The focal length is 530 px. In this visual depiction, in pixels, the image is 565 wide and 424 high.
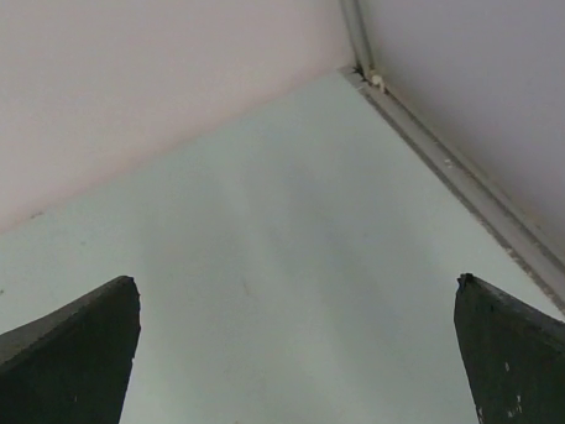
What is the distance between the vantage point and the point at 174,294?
593 mm

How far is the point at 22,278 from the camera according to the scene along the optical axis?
0.697 meters

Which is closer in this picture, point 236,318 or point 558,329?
point 558,329

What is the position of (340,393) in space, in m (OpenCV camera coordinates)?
(0.050, 0.157, 0.453)

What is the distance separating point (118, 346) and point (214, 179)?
587 millimetres

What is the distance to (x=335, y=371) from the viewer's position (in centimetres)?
46.9

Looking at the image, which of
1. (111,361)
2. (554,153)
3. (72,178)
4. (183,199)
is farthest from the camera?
(72,178)

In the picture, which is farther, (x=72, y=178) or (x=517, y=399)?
(x=72, y=178)

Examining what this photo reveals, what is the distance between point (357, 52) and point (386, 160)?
9.81 inches

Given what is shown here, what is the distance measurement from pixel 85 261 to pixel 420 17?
0.500 metres

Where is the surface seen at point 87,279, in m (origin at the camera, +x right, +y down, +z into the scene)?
(-0.240, 0.084, 0.657)

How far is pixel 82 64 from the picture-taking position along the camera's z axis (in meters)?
0.703

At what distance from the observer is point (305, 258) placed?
0.568 m

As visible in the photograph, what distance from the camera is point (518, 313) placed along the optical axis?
0.109m

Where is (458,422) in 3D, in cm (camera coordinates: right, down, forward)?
(13.8, 16.5, 40.7)

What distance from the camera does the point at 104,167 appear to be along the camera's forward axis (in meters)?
0.796

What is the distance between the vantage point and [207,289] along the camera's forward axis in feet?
1.913

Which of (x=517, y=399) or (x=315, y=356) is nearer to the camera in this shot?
(x=517, y=399)

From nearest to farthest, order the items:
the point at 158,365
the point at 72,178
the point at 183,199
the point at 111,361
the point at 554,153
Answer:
1. the point at 111,361
2. the point at 554,153
3. the point at 158,365
4. the point at 183,199
5. the point at 72,178

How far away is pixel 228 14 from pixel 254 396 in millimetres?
500

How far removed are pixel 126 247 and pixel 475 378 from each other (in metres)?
0.597

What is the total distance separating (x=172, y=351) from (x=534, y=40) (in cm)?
43.7

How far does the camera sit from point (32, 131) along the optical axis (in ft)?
2.404
